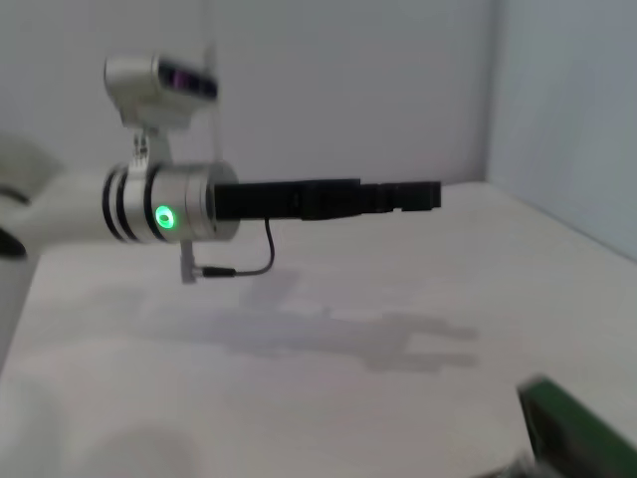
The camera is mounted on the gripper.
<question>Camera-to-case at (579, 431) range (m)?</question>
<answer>0.309 m</answer>
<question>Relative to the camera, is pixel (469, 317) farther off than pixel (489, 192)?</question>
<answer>nope</answer>
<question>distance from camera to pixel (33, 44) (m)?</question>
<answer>0.613 m</answer>
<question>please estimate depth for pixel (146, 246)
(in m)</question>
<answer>0.698 m</answer>
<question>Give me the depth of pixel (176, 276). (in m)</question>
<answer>0.633 m</answer>
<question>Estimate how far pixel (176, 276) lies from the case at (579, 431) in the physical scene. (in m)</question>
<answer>0.436 m</answer>
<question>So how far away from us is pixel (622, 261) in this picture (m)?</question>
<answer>0.662 m</answer>
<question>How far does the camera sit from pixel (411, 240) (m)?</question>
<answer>0.709 m</answer>
